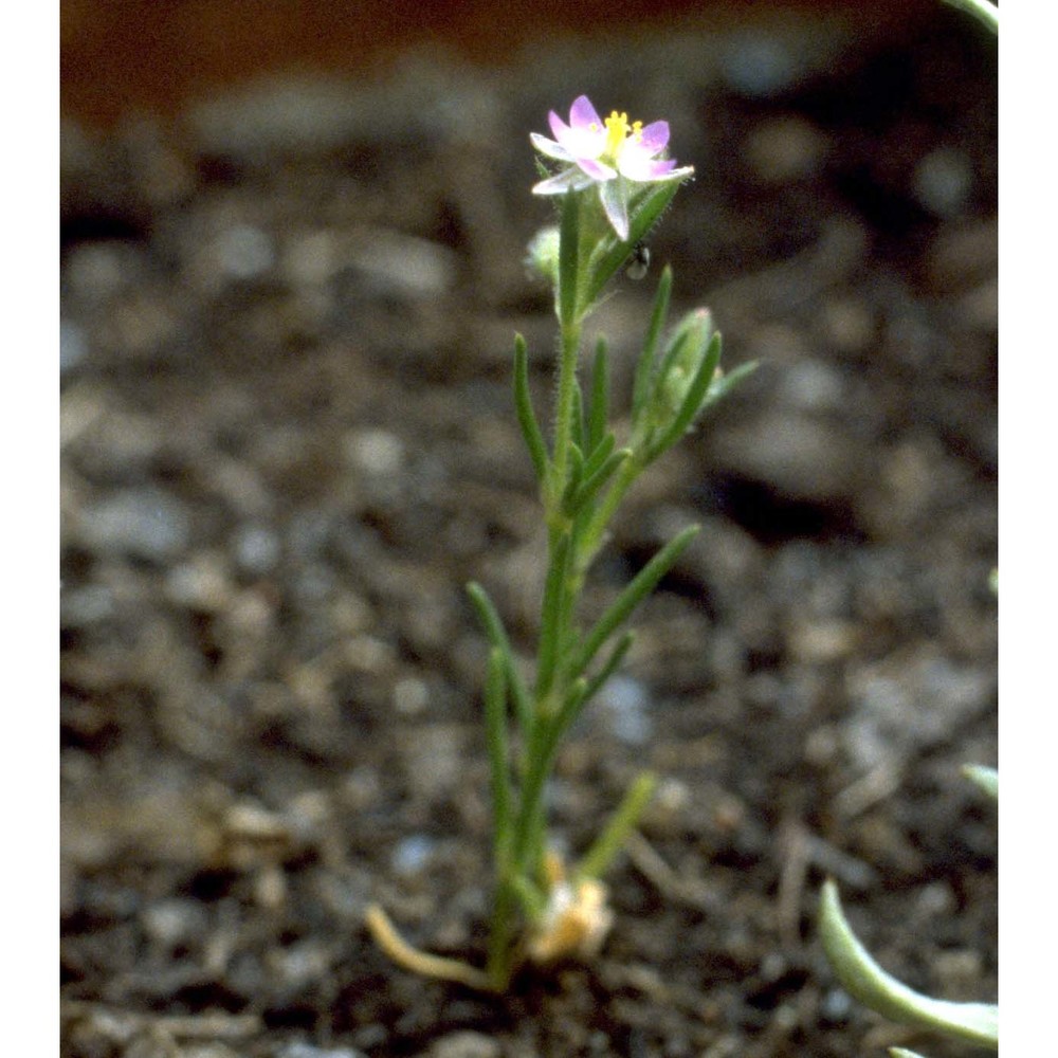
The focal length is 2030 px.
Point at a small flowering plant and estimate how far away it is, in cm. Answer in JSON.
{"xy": [577, 533], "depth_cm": 10.7}
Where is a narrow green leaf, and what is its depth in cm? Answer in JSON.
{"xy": [499, 754], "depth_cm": 11.3}
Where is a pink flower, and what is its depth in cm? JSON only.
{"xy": [606, 157], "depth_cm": 9.5}
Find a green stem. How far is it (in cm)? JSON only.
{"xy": [565, 408], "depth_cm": 10.1}
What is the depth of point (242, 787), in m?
0.135
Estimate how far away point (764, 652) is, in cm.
14.9
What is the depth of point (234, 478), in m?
0.161
